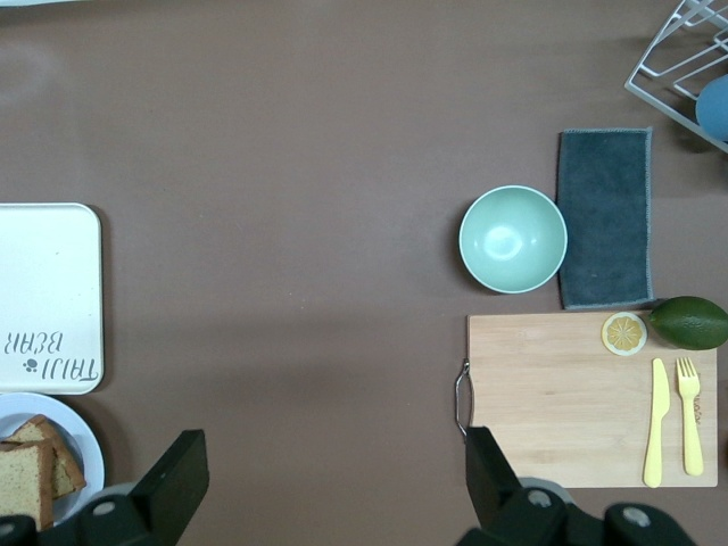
- plate pixel: (83, 438)
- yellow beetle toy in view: False.
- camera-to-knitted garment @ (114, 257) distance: Not visible.
